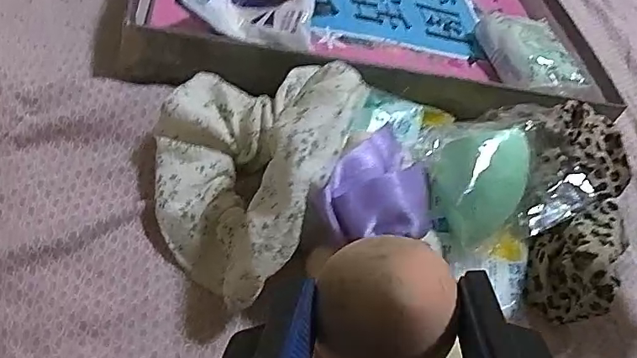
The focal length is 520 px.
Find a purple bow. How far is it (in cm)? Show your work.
Position in the image: (369, 196)
Edges: (316, 188), (426, 180)
Apparent size = √((426 - 316)² + (188 - 180)²) = 110 px
Actual size ≈ 3.9 cm
Depth = focal length × actual size / apparent size = 520 × 3.9 / 110 = 18.4 cm
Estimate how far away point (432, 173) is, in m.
0.212
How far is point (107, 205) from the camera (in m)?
0.182
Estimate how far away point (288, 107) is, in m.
0.183
